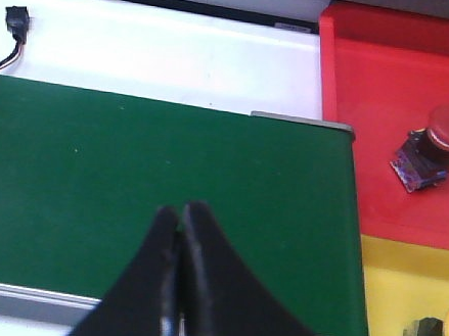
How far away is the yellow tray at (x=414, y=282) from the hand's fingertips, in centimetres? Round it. 33 centimetres
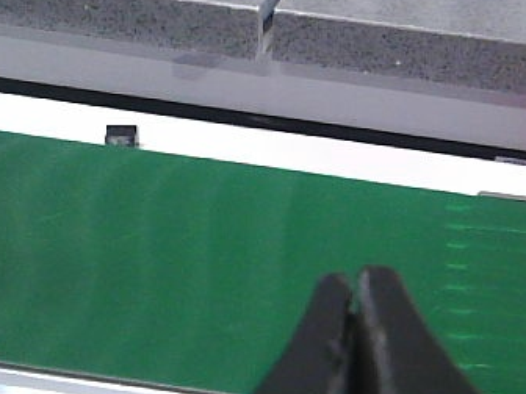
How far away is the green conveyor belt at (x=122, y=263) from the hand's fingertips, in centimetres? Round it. 21 centimetres
